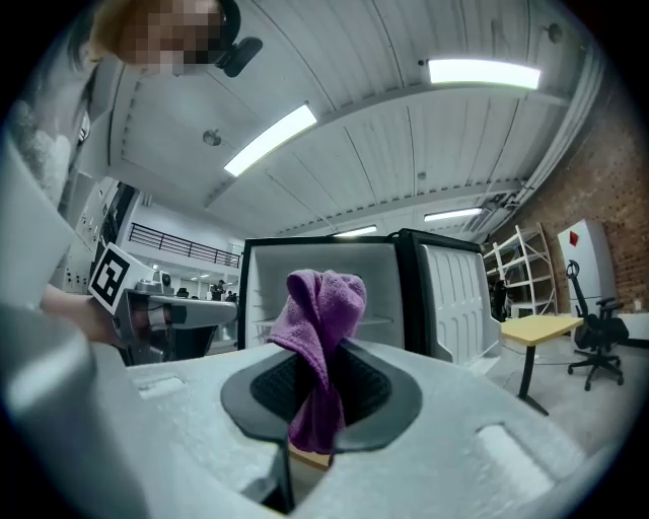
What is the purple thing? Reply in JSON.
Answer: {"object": "cloth"}
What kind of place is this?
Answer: It's a large indoor workspace with a white ceiling, bright strip lights and a brick wall.
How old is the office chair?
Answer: I can't tell the chair's age from a photo.
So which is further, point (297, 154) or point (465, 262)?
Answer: Point (297, 154)
